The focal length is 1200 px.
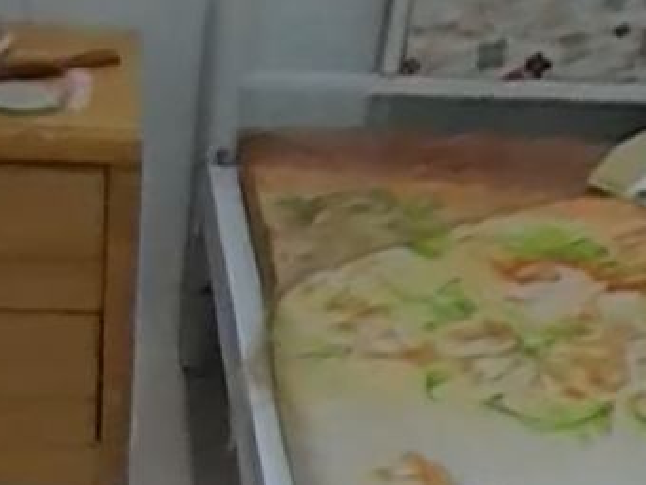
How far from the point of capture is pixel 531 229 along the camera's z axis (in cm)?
135.7

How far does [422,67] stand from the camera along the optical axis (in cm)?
153.2

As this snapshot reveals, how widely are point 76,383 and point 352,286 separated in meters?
0.393

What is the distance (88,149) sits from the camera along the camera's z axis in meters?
1.247

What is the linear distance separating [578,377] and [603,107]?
589mm

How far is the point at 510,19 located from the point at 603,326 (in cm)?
48.4

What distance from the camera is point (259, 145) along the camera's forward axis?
60.22 inches

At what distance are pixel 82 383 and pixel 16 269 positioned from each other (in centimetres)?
18.1

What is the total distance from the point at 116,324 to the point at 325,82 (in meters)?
0.409

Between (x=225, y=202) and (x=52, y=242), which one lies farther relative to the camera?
(x=225, y=202)

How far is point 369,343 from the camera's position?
3.663 ft

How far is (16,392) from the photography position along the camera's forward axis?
4.578ft

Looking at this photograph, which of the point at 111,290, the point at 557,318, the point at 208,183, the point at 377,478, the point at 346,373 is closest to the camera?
the point at 377,478

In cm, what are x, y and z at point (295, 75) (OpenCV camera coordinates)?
(-3.6, -21.7, 155.3)

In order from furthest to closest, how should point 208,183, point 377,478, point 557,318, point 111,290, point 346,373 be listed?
1. point 208,183
2. point 111,290
3. point 557,318
4. point 346,373
5. point 377,478

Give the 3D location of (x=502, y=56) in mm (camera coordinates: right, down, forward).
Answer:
(230, -239, 1547)

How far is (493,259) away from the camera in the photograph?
50.47 inches

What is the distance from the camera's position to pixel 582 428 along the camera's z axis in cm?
104.6

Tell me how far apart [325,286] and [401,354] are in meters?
0.136

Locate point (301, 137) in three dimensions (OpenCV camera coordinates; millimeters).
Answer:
(-28, -131, 1507)

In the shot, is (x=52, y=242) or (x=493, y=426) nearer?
(x=493, y=426)

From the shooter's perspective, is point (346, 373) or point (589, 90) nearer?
point (346, 373)

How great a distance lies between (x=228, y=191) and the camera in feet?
5.241
